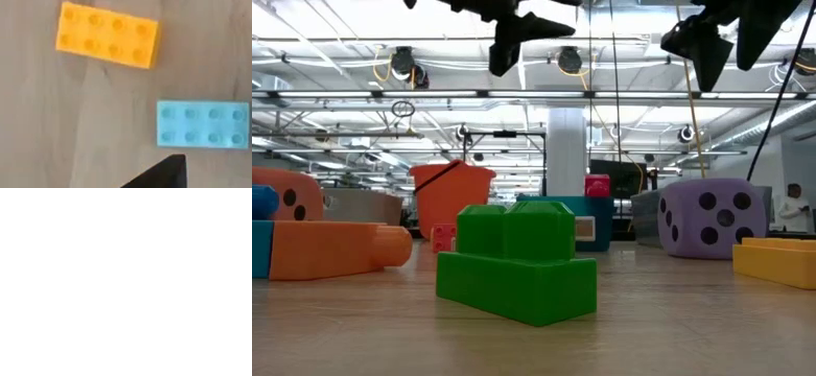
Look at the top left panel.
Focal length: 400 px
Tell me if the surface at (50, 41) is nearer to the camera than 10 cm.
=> no
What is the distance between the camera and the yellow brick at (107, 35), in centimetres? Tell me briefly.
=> The yellow brick at (107, 35) appears at a camera distance of 26.5 cm.
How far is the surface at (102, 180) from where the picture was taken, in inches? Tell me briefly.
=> The surface at (102, 180) appears at a camera distance of 11.7 in.
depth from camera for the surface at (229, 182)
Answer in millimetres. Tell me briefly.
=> The distance from the camera to the surface at (229, 182) is 272 mm.
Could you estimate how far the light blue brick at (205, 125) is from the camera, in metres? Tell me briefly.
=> The distance between the lens and the light blue brick at (205, 125) is 0.263 m.
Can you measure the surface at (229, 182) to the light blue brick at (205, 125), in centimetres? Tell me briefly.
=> From the surface at (229, 182) to the light blue brick at (205, 125) it is 4.7 cm.
